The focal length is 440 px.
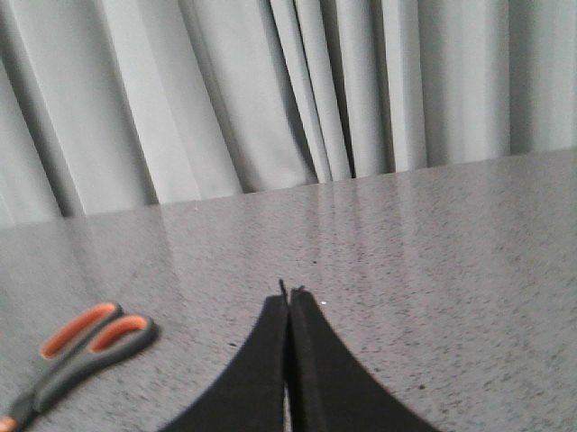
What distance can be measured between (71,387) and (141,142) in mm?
438

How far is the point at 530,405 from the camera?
0.211 metres

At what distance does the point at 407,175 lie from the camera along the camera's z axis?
604 mm

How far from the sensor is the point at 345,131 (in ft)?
2.108

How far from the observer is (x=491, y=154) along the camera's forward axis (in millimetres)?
624

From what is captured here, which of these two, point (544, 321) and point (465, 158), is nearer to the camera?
point (544, 321)

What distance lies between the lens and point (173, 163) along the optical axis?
25.80 inches

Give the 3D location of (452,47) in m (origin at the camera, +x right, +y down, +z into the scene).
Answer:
(0.215, -0.214, 0.598)

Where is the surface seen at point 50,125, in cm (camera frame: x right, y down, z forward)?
(-36.4, -12.2, 67.0)

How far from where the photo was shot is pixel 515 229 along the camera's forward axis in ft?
1.288

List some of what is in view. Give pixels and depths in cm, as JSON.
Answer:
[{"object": "scissors", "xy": [84, 346], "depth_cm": 31.5}]

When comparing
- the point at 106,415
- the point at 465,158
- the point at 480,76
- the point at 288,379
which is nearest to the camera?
the point at 288,379

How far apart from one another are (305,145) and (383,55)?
0.540 ft

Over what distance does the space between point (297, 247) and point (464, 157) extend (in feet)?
1.124

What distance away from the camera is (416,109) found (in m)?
0.614

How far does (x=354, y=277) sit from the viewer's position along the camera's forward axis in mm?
357

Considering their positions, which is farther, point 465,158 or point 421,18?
point 465,158

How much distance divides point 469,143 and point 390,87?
0.141m
